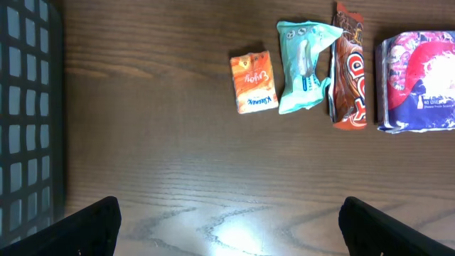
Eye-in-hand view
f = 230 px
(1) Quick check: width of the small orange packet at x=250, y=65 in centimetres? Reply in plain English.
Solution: 4.9 cm
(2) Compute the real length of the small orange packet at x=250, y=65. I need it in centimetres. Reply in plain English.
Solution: Best guess, 7.4 cm.
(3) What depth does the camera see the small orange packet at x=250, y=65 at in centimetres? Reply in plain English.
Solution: The camera is 29.5 cm from the small orange packet at x=250, y=65.
